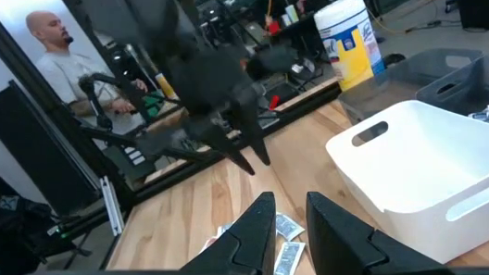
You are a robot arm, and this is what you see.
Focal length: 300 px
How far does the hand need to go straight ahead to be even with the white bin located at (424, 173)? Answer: Approximately 0.265 m
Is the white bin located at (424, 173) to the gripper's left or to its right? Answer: Right
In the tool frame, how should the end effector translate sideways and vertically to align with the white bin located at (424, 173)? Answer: 0.193 m to the right, 0.101 m down
